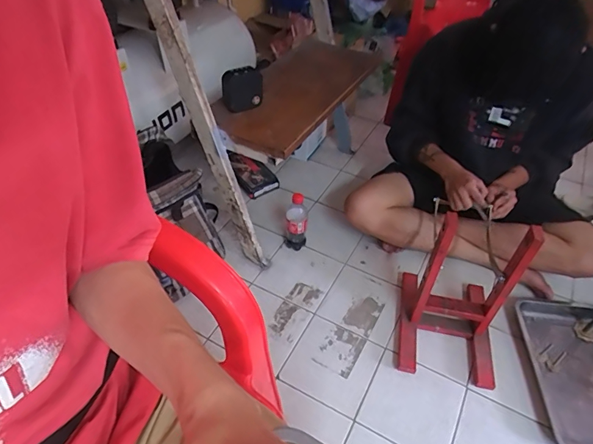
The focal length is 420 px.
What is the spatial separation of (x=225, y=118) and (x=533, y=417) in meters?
1.062

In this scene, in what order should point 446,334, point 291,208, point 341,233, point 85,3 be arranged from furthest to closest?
point 341,233, point 291,208, point 446,334, point 85,3

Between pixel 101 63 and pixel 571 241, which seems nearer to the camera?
pixel 101 63

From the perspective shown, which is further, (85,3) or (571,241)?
(571,241)

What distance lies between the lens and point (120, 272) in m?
0.330

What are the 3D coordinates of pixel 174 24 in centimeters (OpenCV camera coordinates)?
(-26.6, -43.1, 91.0)

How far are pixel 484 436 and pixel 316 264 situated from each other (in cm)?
63.1

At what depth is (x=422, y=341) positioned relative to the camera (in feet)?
3.739

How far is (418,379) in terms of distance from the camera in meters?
1.057

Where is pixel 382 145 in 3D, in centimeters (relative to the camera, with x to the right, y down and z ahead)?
(39.1, -34.7, 189.5)

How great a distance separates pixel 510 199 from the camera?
125.5cm

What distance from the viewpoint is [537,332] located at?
4.076ft

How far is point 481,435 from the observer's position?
0.964 metres

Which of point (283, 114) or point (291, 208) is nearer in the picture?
point (283, 114)

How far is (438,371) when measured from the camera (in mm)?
1075

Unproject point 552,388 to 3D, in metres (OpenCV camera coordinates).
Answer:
(0.661, 0.431, 1.080)

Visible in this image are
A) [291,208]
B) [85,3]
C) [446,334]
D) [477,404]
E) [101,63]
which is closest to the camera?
[85,3]

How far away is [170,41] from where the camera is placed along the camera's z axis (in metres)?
0.935

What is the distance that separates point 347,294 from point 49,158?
1068 mm

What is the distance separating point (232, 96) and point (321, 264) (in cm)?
57.5

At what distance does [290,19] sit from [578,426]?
8.001 ft

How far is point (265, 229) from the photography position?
1443 mm

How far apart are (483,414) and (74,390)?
96.1 centimetres
